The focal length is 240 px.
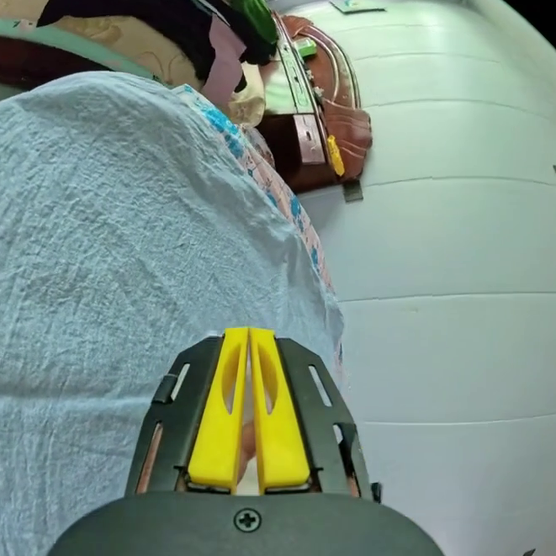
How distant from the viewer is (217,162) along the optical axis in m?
0.197

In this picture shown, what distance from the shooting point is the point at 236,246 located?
0.695 ft

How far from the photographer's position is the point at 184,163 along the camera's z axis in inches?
6.40

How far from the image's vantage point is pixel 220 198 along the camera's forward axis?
0.197 metres

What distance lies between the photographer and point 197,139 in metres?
0.176

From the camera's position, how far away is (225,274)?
188 mm

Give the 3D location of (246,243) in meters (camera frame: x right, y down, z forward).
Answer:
(-0.029, -0.034, 0.228)

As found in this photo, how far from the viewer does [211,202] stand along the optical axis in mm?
186

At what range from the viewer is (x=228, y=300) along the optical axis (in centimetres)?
18.6

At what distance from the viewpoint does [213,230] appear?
189mm
